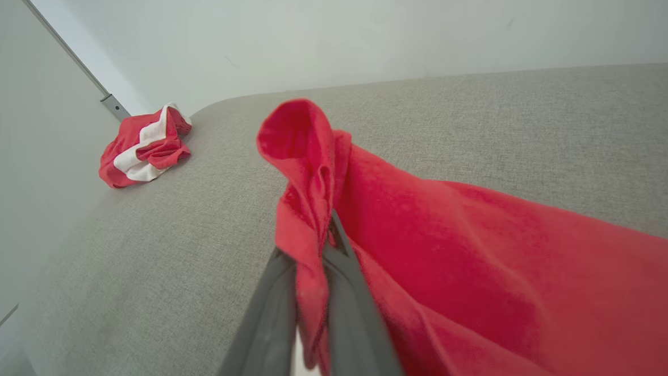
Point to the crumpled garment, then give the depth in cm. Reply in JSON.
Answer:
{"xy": [140, 149], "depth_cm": 37.7}

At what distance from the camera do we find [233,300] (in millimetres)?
201

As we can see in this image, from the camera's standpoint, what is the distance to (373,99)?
34.2cm

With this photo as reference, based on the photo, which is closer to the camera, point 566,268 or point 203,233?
point 566,268

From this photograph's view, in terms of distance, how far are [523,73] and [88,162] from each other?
3.911 ft

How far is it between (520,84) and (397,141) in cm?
13.4

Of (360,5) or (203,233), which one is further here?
(360,5)

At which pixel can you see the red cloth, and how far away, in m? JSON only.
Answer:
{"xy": [470, 265], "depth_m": 0.138}

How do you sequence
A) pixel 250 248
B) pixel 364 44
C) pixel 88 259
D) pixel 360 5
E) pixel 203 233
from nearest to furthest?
1. pixel 250 248
2. pixel 203 233
3. pixel 88 259
4. pixel 360 5
5. pixel 364 44

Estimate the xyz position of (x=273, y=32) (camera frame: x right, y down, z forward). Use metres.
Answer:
(-0.124, -0.317, 0.582)

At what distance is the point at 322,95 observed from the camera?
15.66 inches

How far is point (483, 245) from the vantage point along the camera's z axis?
15.3 cm

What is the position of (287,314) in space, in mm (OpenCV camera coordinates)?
(-11, 31, 65)

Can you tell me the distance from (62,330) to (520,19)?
0.678 metres

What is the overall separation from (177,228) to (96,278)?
0.375ft

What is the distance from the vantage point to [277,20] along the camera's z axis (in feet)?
1.841

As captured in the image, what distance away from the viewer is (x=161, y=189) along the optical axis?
1.165 ft

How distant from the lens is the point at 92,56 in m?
0.890

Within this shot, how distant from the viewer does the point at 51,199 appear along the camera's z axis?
32.07 inches
